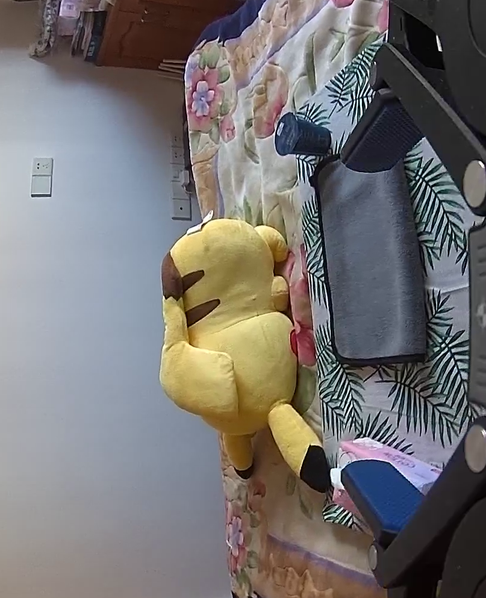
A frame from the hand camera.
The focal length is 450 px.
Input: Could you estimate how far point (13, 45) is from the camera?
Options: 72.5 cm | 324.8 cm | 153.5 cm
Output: 153.5 cm
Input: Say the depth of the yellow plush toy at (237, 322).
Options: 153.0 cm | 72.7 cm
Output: 72.7 cm
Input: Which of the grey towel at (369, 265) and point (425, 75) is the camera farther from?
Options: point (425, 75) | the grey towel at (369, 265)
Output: the grey towel at (369, 265)
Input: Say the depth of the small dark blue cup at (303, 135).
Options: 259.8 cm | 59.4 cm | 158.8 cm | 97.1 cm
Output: 59.4 cm
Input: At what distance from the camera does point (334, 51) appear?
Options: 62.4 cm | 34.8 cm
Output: 62.4 cm
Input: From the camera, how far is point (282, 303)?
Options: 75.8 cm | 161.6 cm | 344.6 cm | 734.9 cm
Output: 75.8 cm
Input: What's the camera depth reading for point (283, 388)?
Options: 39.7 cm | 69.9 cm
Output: 69.9 cm
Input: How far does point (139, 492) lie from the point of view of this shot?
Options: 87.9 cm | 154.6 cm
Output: 154.6 cm
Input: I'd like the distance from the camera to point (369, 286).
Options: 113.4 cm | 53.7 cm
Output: 53.7 cm
